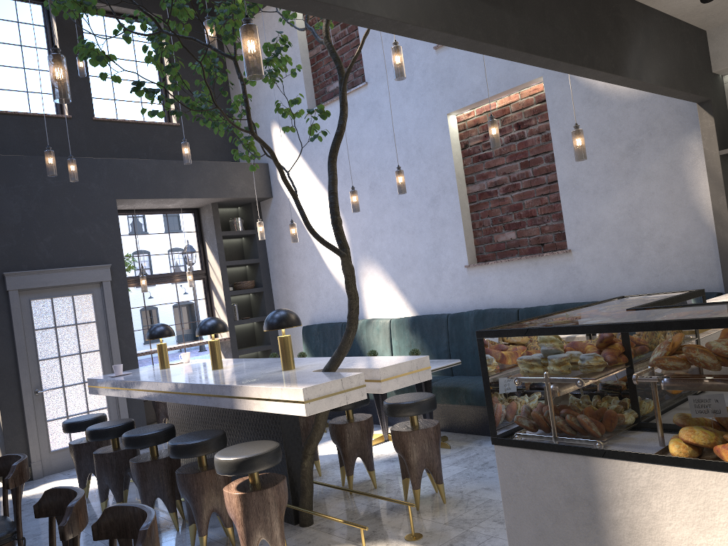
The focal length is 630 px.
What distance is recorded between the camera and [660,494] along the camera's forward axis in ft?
6.54

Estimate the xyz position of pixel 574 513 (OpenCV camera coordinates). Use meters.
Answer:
(0.75, 0.83, 2.23)

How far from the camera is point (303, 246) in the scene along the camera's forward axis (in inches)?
340

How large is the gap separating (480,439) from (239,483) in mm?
2899

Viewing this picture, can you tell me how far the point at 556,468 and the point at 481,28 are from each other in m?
1.82

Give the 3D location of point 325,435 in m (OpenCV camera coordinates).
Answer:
(-0.41, 1.70, 6.84)

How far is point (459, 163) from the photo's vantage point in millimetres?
6616

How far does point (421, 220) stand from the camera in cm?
697

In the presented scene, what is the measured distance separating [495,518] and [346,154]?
503 cm

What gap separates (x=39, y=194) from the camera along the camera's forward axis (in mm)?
7028

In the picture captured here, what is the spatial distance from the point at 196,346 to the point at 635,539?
297 inches

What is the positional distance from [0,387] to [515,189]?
568 cm

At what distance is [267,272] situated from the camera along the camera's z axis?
930 centimetres

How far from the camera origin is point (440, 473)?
4256 mm

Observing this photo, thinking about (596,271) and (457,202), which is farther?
(457,202)

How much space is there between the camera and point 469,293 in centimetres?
657

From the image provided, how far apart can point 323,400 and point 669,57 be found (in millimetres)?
3044

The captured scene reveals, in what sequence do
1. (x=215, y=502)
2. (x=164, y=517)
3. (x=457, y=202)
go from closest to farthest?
1. (x=215, y=502)
2. (x=164, y=517)
3. (x=457, y=202)

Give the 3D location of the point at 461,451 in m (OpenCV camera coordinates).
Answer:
(0.85, 1.50, 5.50)

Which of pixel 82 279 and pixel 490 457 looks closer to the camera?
pixel 490 457

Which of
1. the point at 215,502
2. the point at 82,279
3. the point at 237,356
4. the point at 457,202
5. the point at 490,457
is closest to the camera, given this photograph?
the point at 215,502

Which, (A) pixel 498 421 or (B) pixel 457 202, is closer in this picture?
(A) pixel 498 421

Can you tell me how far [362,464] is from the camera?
5516mm
